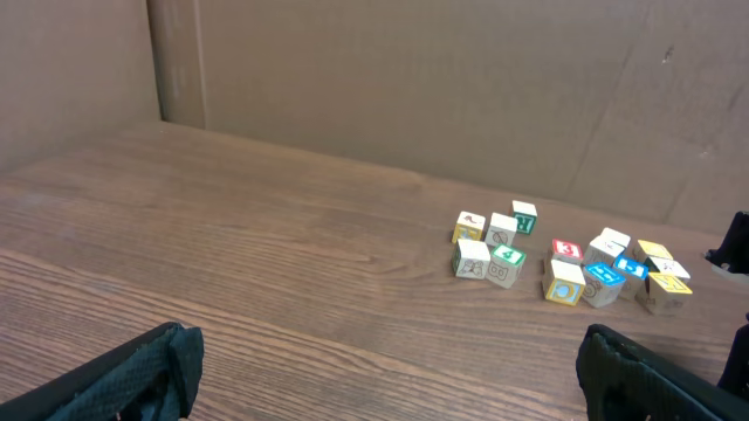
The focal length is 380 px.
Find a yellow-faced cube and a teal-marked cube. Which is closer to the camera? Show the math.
Yellow-faced cube: pixel (563, 282), depth: about 37.2 cm
Teal-marked cube: pixel (523, 209), depth: about 48.8 cm
Compare the depths: 37.2 < 48.8
Answer: yellow-faced cube
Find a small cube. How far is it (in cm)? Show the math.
Position in the image: (472, 257)
Edge pixels: (469, 277), (473, 240)
Apparent size = sqrt((473 - 469)^2 + (277 - 240)^2) = 37 px
True size: about 3.9 cm
Depth = focal length * true size / apparent size = 380 * 3.9 / 37 = 40.1 cm
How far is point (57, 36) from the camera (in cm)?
53.2
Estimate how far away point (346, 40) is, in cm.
59.5
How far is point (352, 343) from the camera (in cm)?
30.7
